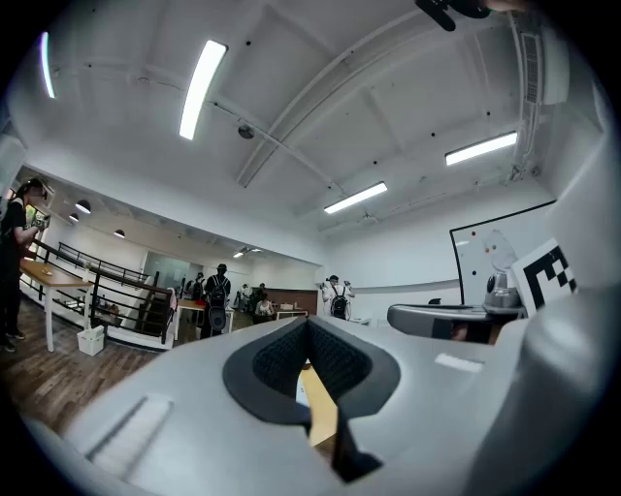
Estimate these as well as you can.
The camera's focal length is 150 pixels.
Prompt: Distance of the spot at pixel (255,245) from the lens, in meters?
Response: around 3.151 meters

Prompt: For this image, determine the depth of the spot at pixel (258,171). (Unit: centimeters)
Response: around 276.6 centimeters

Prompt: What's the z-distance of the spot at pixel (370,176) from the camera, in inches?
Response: around 108.5 inches

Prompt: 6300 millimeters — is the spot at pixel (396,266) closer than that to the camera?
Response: yes

